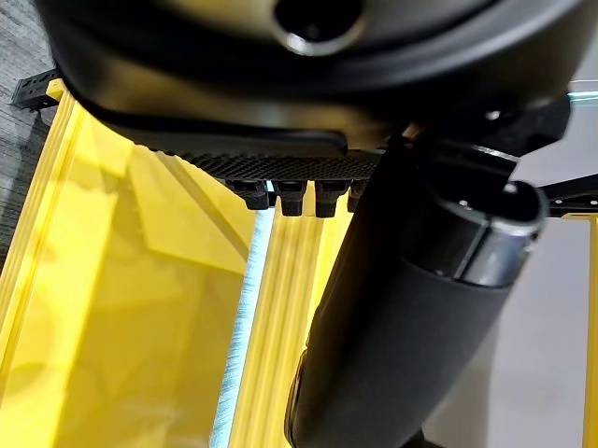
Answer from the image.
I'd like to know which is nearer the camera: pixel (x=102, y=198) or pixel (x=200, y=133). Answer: Pixel (x=200, y=133).
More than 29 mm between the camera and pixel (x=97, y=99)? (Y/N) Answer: Y.
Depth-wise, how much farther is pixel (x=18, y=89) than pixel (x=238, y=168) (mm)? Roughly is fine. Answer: 400 mm.
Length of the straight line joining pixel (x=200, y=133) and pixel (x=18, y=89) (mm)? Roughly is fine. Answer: 695 mm.
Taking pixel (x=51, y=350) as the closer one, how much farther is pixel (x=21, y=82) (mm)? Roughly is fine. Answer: 103 mm.
